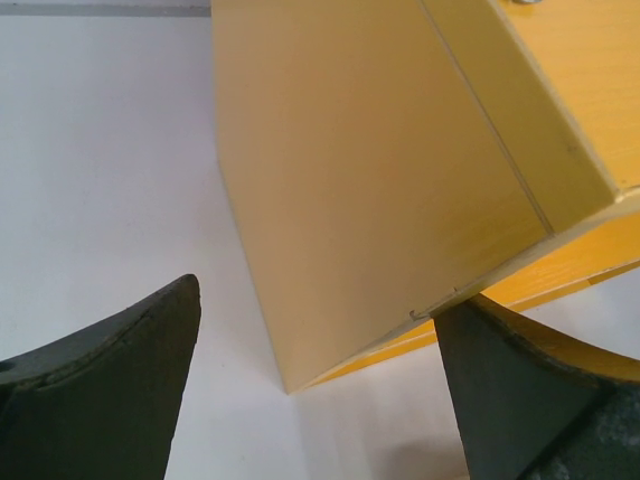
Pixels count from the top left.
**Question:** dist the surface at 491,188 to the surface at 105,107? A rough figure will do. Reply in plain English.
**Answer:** The segment joining the surface at 491,188 and the surface at 105,107 has a length of 46 centimeters.

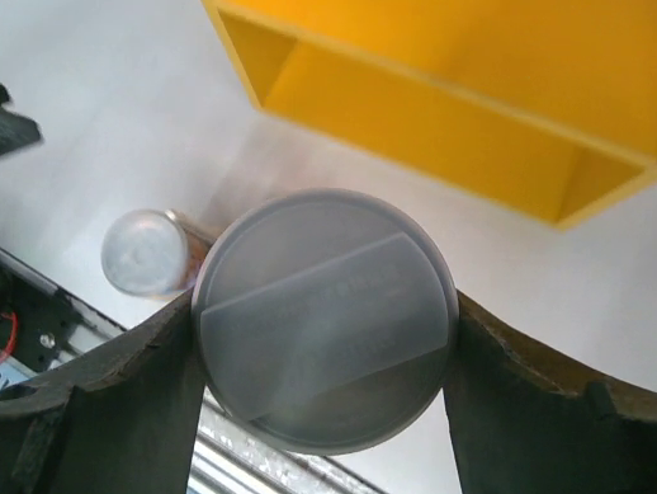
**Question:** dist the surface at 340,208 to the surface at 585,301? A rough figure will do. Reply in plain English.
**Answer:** The segment joining the surface at 340,208 and the surface at 585,301 has a length of 44 centimeters.

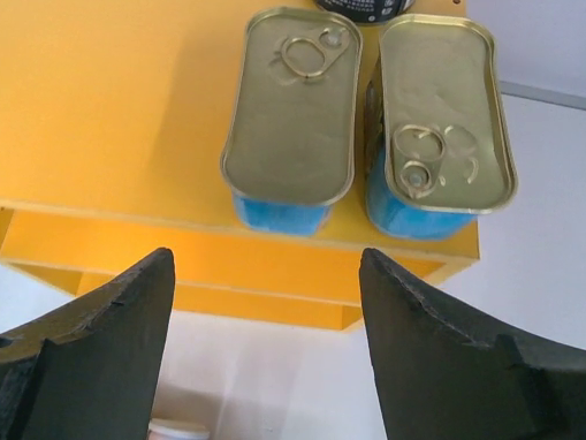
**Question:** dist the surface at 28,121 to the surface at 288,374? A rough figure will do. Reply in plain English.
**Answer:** The segment joining the surface at 28,121 and the surface at 288,374 has a length of 41 centimeters.

